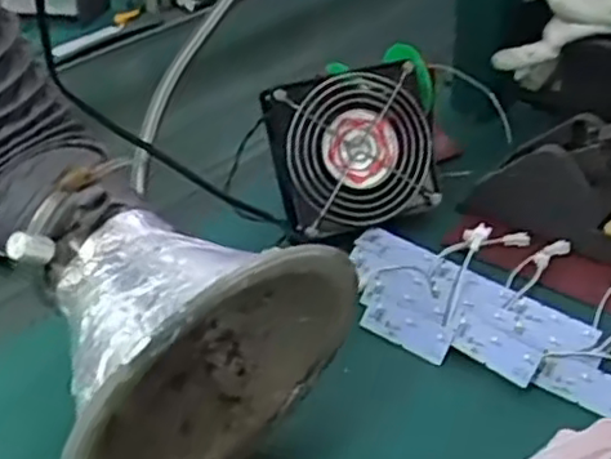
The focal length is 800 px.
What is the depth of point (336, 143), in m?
0.62
